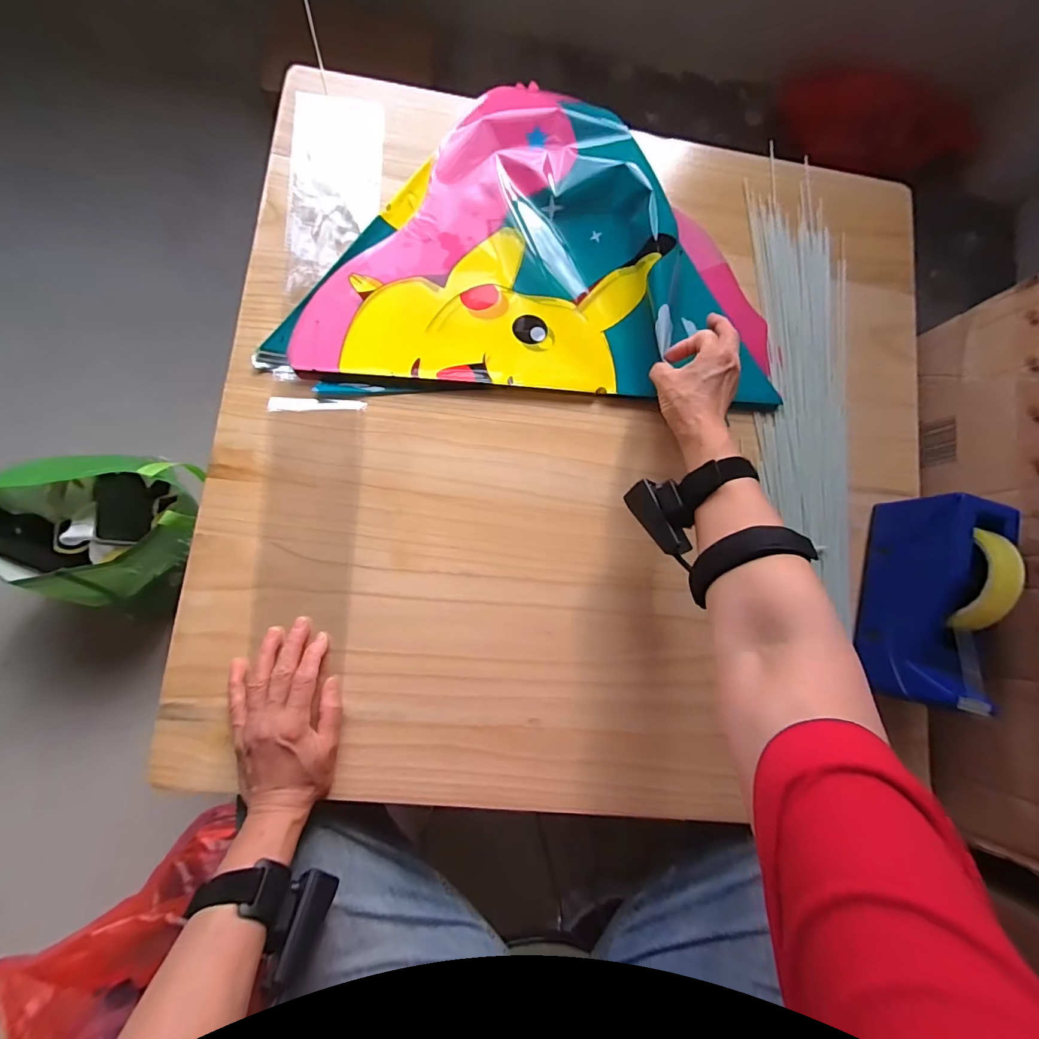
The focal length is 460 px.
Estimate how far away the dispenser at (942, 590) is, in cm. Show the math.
Endpoints: (950, 493), (950, 709)
Real size ≈ 20.9 cm
Apparent size = 709 - 493 = 216 px
Depth = focal length * real size / apparent size = 460 * 20.9 / 216 = 44.5 cm
